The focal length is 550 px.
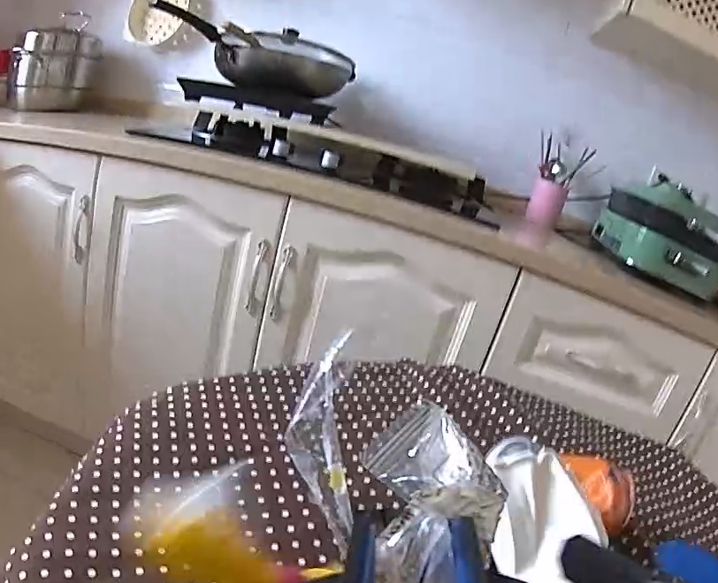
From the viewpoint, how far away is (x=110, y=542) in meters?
0.229

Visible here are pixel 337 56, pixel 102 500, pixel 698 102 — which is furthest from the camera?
pixel 698 102

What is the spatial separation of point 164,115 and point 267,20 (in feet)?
1.311

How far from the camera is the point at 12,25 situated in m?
1.505

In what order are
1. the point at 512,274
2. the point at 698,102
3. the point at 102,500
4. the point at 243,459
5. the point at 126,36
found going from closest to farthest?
the point at 102,500
the point at 243,459
the point at 512,274
the point at 698,102
the point at 126,36

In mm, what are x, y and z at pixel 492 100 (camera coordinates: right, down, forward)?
(334, -513, 1343)

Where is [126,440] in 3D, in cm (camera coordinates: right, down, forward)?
(-14.6, 8.6, 30.7)

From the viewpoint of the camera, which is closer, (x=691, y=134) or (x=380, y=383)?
(x=380, y=383)

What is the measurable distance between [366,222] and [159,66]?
1.010 meters

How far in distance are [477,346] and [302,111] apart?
2.194ft

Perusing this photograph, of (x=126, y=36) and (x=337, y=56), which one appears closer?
(x=337, y=56)

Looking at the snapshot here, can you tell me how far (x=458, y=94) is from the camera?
53.38 inches

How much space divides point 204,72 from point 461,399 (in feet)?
4.440

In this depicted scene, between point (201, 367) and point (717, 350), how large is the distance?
1003 millimetres

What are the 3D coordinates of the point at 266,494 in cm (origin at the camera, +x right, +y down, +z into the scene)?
(-5.5, 11.5, 29.7)

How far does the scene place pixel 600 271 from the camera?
90.8 centimetres

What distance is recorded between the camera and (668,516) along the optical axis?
36.1 centimetres

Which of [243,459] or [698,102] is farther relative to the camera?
[698,102]

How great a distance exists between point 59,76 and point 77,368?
2.749ft

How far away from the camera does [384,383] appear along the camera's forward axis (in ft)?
1.523

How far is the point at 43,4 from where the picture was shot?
4.834 feet

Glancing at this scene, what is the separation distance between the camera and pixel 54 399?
117.1 cm

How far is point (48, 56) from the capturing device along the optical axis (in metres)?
1.248
